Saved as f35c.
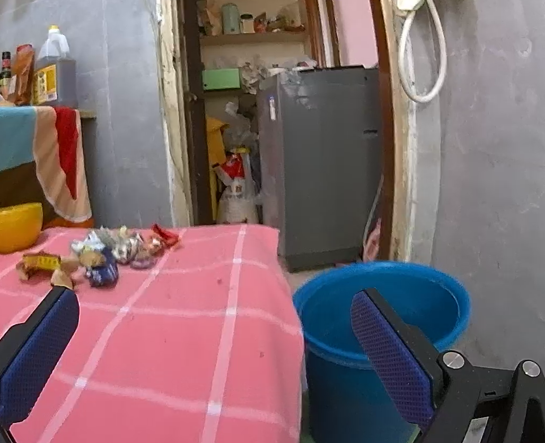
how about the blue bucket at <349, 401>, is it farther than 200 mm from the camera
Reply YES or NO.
YES.

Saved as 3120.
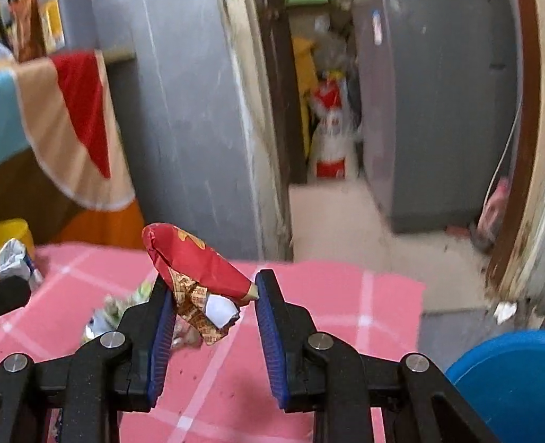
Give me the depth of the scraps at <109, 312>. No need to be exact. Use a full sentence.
The distance between the lens and the scraps at <109, 312> is 227 mm.

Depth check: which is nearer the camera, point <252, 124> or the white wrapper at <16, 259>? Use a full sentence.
Comparing how far point <252, 124> and the white wrapper at <16, 259> are from the camera, the nearer is the white wrapper at <16, 259>.

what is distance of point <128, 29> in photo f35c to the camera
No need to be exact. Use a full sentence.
Seen from the camera, point <128, 29> in photo f35c lies at a depth of 704 mm.

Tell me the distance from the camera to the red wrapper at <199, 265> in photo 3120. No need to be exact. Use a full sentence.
The estimated depth of the red wrapper at <199, 265> in photo 3120 from the camera is 102 mm.

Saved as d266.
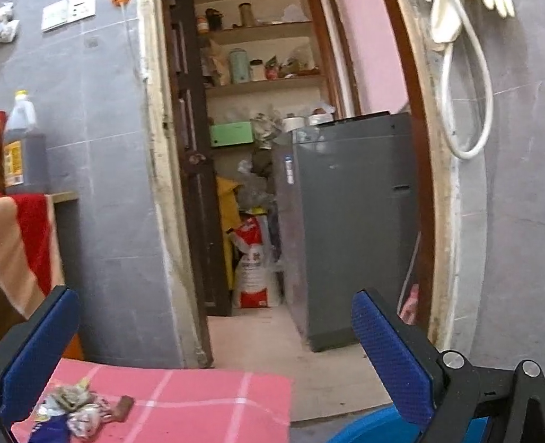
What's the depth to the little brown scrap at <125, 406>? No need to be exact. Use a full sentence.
Measured from the camera, the little brown scrap at <125, 406> is 282 mm away.

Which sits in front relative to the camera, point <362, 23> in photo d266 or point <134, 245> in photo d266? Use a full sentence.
For point <362, 23> in photo d266 versus point <134, 245> in photo d266, closer to the camera is point <134, 245> in photo d266.

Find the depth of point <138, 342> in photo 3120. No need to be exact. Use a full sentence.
Looking through the camera, point <138, 342> in photo 3120 is about 76 mm away.

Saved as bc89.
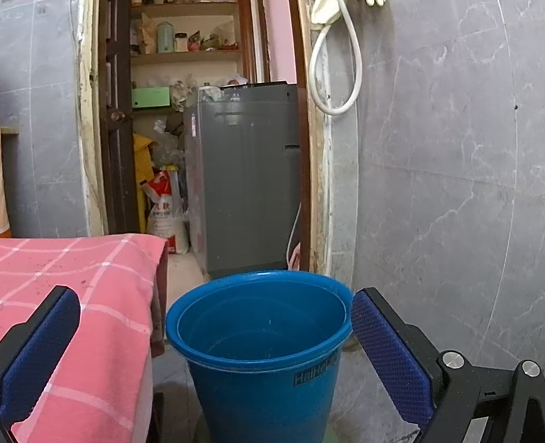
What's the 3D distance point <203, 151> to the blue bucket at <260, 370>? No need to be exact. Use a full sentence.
The actual distance between point <203, 151> and the blue bucket at <260, 370> is close to 999 mm.

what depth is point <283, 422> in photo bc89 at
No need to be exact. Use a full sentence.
Point <283, 422> in photo bc89 has a depth from the camera of 364 mm.

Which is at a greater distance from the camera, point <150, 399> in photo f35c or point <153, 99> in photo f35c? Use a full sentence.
Between point <150, 399> in photo f35c and point <153, 99> in photo f35c, the more distant from the lens is point <153, 99> in photo f35c.

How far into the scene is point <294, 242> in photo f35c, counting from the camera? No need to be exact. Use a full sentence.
Point <294, 242> in photo f35c appears at a camera distance of 1322 mm.

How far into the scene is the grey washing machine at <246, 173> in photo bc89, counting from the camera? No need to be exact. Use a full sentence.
From the look of it, the grey washing machine at <246, 173> in photo bc89 is 1260 mm from the camera.

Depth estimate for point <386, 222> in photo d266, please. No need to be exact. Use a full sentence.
The depth of point <386, 222> in photo d266 is 1093 mm.

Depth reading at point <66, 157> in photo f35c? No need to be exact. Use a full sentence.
Measured from the camera, point <66, 157> in photo f35c is 601 mm away.

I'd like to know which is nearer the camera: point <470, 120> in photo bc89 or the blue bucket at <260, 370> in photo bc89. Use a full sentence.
Of the two, point <470, 120> in photo bc89 and the blue bucket at <260, 370> in photo bc89, the one nearest the camera is the blue bucket at <260, 370> in photo bc89.

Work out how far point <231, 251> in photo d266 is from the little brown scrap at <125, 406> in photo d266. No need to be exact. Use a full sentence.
Measured point to point, point <231, 251> in photo d266 and the little brown scrap at <125, 406> in photo d266 are 1338 mm apart.

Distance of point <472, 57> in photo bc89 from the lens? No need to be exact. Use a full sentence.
In camera coordinates, point <472, 57> in photo bc89 has a depth of 477 mm.

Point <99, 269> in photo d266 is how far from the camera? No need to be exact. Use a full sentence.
From where the picture was taken, point <99, 269> in photo d266 is about 689 mm away.

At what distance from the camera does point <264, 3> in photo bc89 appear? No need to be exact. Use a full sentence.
In camera coordinates, point <264, 3> in photo bc89 has a depth of 1678 mm.

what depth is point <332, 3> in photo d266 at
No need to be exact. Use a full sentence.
Measured from the camera, point <332, 3> in photo d266 is 1576 mm away.

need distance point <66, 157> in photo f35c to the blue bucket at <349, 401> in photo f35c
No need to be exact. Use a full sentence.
The segment joining point <66, 157> in photo f35c and the blue bucket at <349, 401> in photo f35c has a length of 705 mm.

